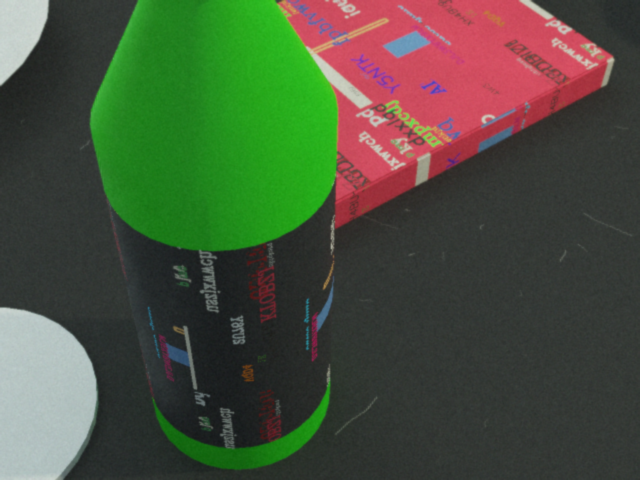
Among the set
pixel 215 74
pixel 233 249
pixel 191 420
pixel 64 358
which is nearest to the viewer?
pixel 215 74

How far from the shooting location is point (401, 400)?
0.350m

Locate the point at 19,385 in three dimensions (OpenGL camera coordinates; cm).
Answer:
(-11.1, -5.4, -34.8)

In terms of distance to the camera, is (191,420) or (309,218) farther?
(191,420)

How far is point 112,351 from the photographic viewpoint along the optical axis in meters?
0.363

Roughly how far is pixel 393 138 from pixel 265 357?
0.552 feet

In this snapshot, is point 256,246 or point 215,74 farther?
point 256,246

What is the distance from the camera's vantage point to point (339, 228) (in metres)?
0.407

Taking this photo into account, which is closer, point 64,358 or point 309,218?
point 309,218

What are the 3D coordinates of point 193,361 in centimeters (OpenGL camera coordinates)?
(-3.8, -3.7, -28.3)

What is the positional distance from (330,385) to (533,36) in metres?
0.223

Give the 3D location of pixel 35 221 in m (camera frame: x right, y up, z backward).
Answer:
(-0.124, 0.008, -0.408)

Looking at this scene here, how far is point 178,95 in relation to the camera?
21.9 centimetres

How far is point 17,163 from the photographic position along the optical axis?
432mm

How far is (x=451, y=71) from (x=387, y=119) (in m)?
0.048

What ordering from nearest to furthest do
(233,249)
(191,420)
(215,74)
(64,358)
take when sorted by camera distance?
(215,74), (233,249), (191,420), (64,358)

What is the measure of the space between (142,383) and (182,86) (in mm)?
166

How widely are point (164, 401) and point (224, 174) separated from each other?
11.7 centimetres

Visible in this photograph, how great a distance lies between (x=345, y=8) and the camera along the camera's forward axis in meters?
0.488

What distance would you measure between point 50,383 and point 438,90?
0.221m

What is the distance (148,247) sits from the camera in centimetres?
24.9

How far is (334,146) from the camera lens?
0.250 m

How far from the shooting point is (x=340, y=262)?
1.293 ft
